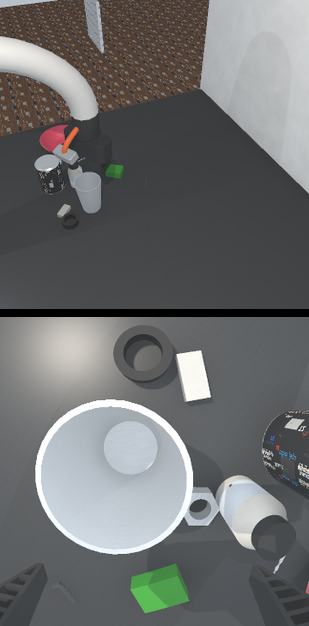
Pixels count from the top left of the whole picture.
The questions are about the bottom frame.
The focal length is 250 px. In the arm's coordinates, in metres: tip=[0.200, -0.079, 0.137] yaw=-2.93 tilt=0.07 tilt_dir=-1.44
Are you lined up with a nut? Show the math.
Nut: at (206, 512)
Spot straight below the gripper: (149, 486)
Error right in the image ≈ 0.054 m
Error up in the image ≈ -0.023 m
Image right, in the arm's axes = (cos(yaw), sin(yaw)) = (cos(-2.93), sin(-2.93)) = (-0.978, -0.210)
Image up, in the arm's axes = (-sin(yaw), cos(yaw)) = (0.210, -0.978)
Move = error right × image right + error up × image up = 0.054 × (-0.978, -0.210) + (-0.023) × (0.210, -0.978) = (-0.058, 0.011) m
Target = tip + move = (0.200, -0.079) + (-0.058, 0.011) = (0.142, -0.068) m
Distance to move = √((-0.058)² + 0.011²) = 0.059 m
Lined up (within 0.02 m)? 0.059 ≥ 0.02, so no
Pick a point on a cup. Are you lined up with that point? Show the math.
Cup: at (114, 476)
Spot straight below the gripper: (149, 486)
Error right in the image ≈ -0.030 m
Error up in the image ≈ 0.015 m
Image right, in the arm's axes = (cos(yaw), sin(yaw)) = (cos(-2.93), sin(-2.93)) = (-0.978, -0.210)
Image up, in the arm's axes = (-sin(yaw), cos(yaw)) = (0.210, -0.978)
Move = error right × image right + error up × image up = -0.030 × (-0.978, -0.210) + 0.015 × (0.210, -0.978) = (0.032, -0.008) m
Target = tip + move = (0.200, -0.079) + (0.032, -0.008) = (0.232, -0.087) m
Distance to move = √(0.032² + (-0.008)²) = 0.033 m
Lined up (within 0.02 m)? 0.033 ≥ 0.02, so no
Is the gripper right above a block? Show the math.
Block: at (159, 588)
Spot straight below the gripper: (149, 486)
Error right in the image ≈ 0.010 m
Error up in the image ≈ -0.104 m
Image right, in the arm's axes = (cos(yaw), sin(yaw)) = (cos(-2.93), sin(-2.93)) = (-0.978, -0.210)
Image up, in the arm's axes = (-sin(yaw), cos(yaw)) = (0.210, -0.978)
Move = error right × image right + error up × image up = 0.010 × (-0.978, -0.210) + (-0.104) × (0.210, -0.978) = (-0.032, 0.100) m
Target = tip + move = (0.200, -0.079) + (-0.032, 0.100) = (0.168, 0.021) m
Distance to move = √((-0.032)² + 0.100²) = 0.105 m
Lined up (within 0.02 m)? 0.105 ≥ 0.02, so no
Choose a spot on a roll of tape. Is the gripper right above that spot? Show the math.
Roll of tape: at (136, 337)
Spot straight below the gripper: (149, 486)
Error right in the image ≈ -0.011 m
Error up in the image ≈ 0.133 m
Image right, in the arm's axes = (cos(yaw), sin(yaw)) = (cos(-2.93), sin(-2.93)) = (-0.978, -0.210)
Image up, in the arm's axes = (-sin(yaw), cos(yaw)) = (0.210, -0.978)
Move = error right × image right + error up × image up = -0.011 × (-0.978, -0.210) + 0.133 × (0.210, -0.978) = (0.039, -0.128) m
Target = tip + move = (0.200, -0.079) + (0.039, -0.128) = (0.239, -0.207) m
Distance to move = √(0.039² + (-0.128)²) = 0.134 m
Lined up (within 0.02 m)? 0.134 ≥ 0.02, so no
